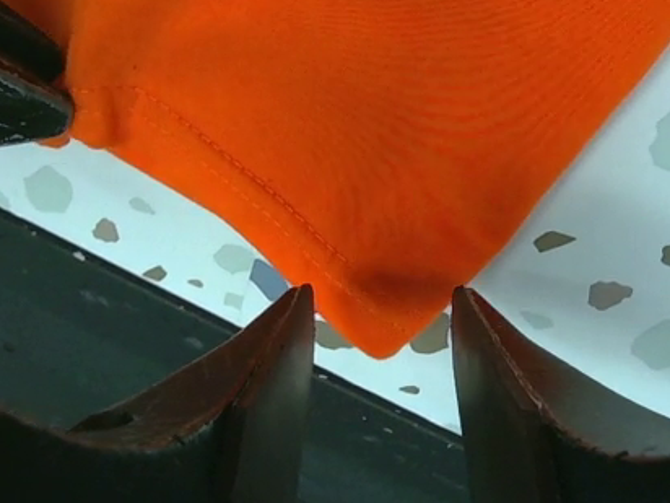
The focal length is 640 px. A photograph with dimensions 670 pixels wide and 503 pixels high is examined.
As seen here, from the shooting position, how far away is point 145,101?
0.546ft

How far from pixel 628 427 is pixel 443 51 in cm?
9.2

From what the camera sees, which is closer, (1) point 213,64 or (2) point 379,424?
(1) point 213,64

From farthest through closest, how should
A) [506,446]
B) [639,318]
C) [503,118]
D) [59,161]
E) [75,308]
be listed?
[75,308] → [59,161] → [639,318] → [503,118] → [506,446]

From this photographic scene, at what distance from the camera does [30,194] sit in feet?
0.71

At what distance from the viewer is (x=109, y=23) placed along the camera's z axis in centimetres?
15.4

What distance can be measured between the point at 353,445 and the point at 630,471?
0.610 ft

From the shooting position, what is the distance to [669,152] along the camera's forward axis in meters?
0.13

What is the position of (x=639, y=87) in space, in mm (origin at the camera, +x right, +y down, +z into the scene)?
(64, -35, 128)

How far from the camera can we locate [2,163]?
21.3cm

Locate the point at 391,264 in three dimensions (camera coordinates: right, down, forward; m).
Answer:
(0.015, 0.003, 0.167)

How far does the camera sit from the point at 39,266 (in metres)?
0.23

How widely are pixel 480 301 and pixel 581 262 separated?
40 millimetres

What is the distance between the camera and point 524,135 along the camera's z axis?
0.14 metres

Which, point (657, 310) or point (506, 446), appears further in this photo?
point (657, 310)

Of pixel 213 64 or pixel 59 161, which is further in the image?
pixel 59 161

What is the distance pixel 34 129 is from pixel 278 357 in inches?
3.85

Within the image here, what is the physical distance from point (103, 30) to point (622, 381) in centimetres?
16.2

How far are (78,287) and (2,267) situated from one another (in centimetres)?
3.2

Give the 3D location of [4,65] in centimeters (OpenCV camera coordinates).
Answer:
(-7.3, -4.1, 14.4)

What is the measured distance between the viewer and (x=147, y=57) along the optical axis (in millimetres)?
159

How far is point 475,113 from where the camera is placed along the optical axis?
14.0 centimetres

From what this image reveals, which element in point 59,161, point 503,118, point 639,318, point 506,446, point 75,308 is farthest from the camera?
point 75,308
